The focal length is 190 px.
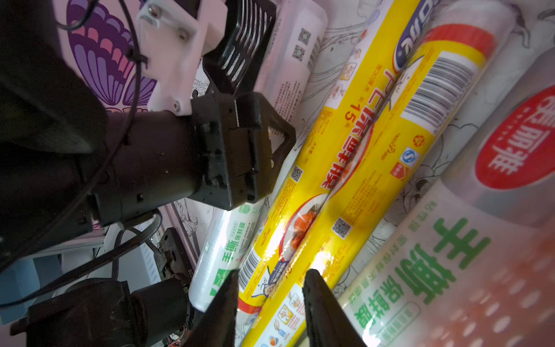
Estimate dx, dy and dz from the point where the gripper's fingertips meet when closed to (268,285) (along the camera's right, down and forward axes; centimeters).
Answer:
(-0.5, 4.2, 7.4)

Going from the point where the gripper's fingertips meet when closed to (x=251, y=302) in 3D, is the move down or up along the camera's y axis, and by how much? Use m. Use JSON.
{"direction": "down", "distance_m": 0.059}

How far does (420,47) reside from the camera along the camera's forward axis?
0.406 feet

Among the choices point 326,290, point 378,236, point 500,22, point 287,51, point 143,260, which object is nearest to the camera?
point 326,290

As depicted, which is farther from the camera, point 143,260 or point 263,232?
point 143,260

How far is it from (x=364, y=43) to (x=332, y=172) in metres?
0.090

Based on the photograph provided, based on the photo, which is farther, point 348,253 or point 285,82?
point 285,82

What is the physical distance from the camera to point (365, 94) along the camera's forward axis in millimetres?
140

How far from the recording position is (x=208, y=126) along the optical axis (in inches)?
4.77

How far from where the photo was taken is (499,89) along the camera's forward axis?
12.5 cm

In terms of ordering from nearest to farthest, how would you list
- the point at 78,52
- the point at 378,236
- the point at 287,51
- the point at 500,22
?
the point at 500,22 → the point at 378,236 → the point at 287,51 → the point at 78,52

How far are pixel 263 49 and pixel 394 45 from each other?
0.453 feet

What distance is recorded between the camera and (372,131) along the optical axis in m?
0.133

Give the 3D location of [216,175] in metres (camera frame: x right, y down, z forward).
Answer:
(-0.036, 0.003, 0.125)

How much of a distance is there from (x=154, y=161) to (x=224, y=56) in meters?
0.195

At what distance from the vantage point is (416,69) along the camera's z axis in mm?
121

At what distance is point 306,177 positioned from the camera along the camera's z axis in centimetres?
15.4

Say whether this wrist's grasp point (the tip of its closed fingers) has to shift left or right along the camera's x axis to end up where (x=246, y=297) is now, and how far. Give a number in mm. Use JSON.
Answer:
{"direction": "left", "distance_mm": 24}

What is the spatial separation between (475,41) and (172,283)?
34.8 centimetres

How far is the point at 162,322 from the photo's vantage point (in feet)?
0.729

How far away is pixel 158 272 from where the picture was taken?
0.307 m

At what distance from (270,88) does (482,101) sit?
0.155 meters

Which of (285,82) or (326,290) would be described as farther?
(285,82)

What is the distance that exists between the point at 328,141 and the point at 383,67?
0.060m

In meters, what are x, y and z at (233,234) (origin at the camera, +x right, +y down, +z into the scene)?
(-0.037, 0.055, 0.183)

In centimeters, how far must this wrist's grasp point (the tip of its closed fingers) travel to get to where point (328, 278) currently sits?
6.7

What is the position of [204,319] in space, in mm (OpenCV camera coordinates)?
(-23, 47, 66)
